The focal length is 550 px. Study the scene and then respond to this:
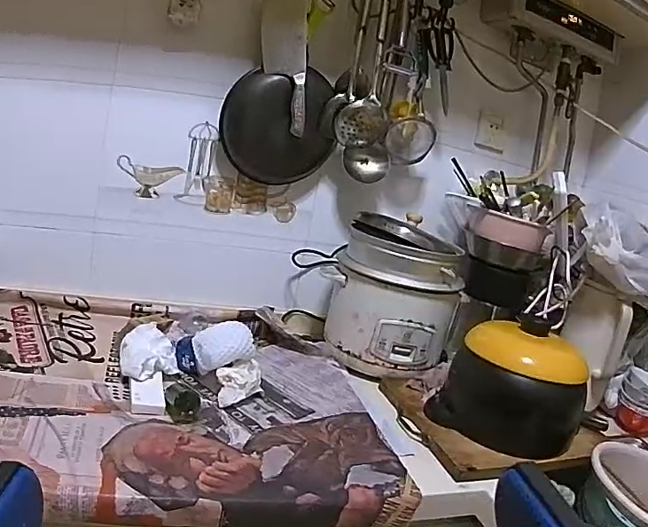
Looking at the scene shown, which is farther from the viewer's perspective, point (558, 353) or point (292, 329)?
point (292, 329)

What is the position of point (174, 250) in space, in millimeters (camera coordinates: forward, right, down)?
(1031, -288, -27)

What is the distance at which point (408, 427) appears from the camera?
80.4 cm

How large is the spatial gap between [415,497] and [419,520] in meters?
0.046

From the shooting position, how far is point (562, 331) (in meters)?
1.041

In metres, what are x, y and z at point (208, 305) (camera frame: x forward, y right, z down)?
(1.081, -0.231, 0.083)

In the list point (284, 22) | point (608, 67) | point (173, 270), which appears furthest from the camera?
point (608, 67)

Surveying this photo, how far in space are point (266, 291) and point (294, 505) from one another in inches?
22.58

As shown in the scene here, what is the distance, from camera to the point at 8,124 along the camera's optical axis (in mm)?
862

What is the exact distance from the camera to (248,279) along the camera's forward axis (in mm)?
1096

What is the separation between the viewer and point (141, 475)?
0.570 metres

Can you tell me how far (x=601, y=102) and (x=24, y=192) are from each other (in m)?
1.321

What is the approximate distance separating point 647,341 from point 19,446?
1.158m

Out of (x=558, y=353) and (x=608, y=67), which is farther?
(x=608, y=67)

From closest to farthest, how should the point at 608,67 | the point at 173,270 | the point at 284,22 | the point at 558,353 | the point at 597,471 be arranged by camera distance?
the point at 597,471 → the point at 558,353 → the point at 284,22 → the point at 173,270 → the point at 608,67

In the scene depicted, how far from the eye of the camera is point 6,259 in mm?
924

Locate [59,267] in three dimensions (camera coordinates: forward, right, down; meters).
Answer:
(0.964, -0.505, 0.000)

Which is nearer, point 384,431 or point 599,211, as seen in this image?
point 384,431

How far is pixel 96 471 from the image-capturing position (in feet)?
1.820

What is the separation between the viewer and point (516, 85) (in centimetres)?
114.6

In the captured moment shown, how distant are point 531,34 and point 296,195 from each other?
637 millimetres

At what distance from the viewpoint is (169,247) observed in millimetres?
1025

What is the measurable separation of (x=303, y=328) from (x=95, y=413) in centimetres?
52.5
